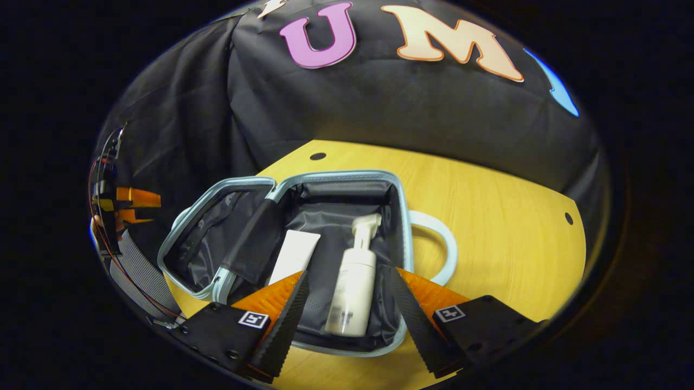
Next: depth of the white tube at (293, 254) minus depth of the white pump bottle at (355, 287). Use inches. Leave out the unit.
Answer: 2.5
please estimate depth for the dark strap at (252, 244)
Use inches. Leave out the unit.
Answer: 8.6
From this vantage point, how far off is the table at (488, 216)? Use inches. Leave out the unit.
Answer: 10.3
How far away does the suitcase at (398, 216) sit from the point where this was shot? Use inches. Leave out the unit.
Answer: 9.6
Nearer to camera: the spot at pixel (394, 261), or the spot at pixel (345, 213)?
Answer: spot at pixel (394, 261)
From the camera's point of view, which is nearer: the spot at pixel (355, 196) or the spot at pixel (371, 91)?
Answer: spot at pixel (355, 196)
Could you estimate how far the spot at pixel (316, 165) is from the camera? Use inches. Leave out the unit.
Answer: 19.1
